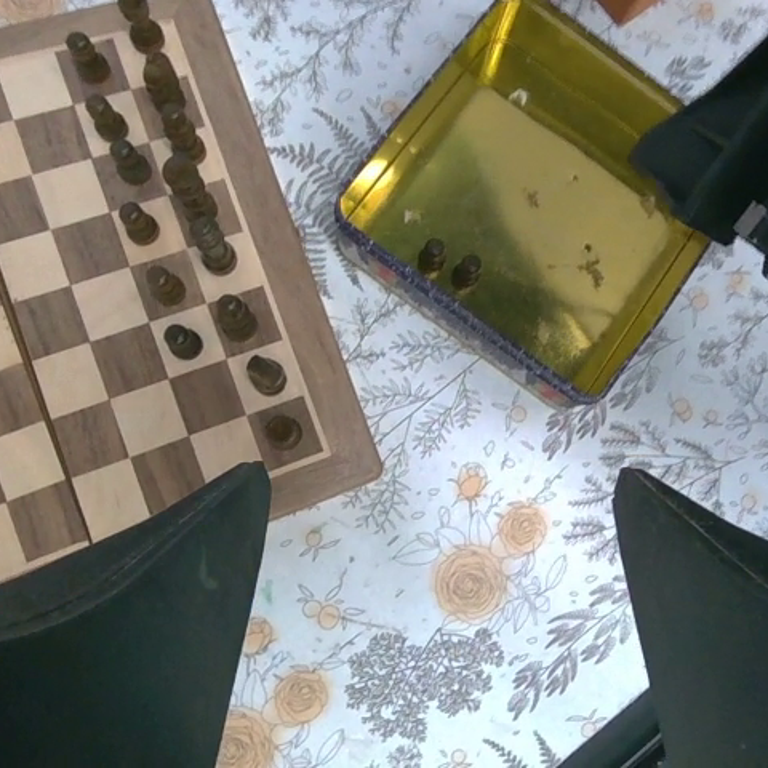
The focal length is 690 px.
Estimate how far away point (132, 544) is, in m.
0.095
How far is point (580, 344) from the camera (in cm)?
40.0
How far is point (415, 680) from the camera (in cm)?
36.7
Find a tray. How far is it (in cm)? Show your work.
Position in the image: (495, 175)
Opposite edges: (411, 103), (675, 295)
Apparent span = √((675 - 411)² + (295 - 103)²) = 326 px
Real span ≈ 17.4 cm
Distance = focal length · real span / apparent span = 690 · 17.4 / 326 = 36.8 cm
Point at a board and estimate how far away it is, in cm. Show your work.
Position in the image: (160, 416)
Opposite edges: (15, 313), (288, 216)
Apparent span = √((288 - 15)² + (313 - 216)²) = 290 px
Real span ≈ 14.2 cm
Distance = focal length · real span / apparent span = 690 · 14.2 / 290 = 33.8 cm
